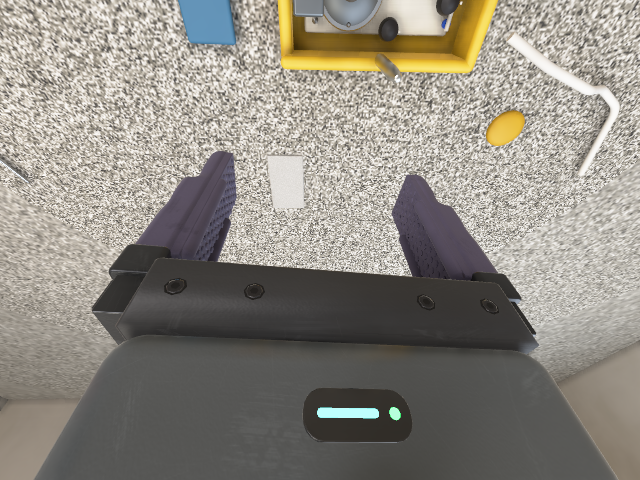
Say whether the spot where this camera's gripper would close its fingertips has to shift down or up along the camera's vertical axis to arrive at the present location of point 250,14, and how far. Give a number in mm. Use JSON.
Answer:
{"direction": "up", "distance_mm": 416}

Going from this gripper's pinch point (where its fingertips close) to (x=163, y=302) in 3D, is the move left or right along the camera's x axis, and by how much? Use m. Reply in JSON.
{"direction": "left", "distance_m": 0.034}

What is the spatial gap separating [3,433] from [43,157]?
2.665m

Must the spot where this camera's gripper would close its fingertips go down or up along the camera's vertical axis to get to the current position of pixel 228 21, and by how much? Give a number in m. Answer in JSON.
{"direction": "up", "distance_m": 0.393}

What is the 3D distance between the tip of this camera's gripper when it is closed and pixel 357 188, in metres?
0.673

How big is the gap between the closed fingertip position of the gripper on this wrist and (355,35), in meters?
0.537

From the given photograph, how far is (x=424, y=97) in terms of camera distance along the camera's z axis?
24.70 inches

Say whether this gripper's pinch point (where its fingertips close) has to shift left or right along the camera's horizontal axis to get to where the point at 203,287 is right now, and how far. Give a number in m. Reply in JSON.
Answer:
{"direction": "left", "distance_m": 0.027}

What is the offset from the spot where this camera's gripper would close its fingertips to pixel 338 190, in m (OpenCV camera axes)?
(0.057, -0.122, 0.654)

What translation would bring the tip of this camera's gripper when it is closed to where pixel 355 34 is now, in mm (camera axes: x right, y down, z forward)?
(71, -381, 371)

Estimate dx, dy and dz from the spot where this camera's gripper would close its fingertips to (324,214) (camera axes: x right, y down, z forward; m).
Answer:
(0.015, -0.054, 0.719)

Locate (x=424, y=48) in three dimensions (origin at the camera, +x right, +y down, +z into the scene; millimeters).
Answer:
(217, -398, 540)

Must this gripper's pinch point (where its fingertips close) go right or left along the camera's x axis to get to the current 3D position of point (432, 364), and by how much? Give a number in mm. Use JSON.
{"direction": "right", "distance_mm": 23}

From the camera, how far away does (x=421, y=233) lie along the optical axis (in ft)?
0.407

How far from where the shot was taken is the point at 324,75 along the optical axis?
59.1 cm

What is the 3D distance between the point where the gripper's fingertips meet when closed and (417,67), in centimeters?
48.6

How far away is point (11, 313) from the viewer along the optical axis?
1.242 m

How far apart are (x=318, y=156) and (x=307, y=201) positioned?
0.156m

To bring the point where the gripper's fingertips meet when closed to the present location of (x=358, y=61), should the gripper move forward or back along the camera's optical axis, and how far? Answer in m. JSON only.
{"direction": "forward", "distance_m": 0.333}

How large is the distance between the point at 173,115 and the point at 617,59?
1035 millimetres
